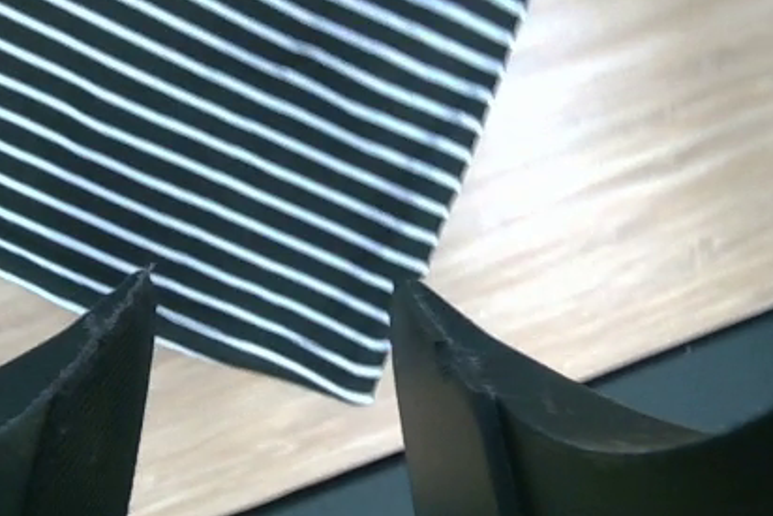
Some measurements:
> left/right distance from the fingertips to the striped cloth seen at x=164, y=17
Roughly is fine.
left 36 mm
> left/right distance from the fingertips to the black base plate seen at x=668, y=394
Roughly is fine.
right 138 mm
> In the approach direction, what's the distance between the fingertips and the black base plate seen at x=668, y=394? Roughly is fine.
33 mm
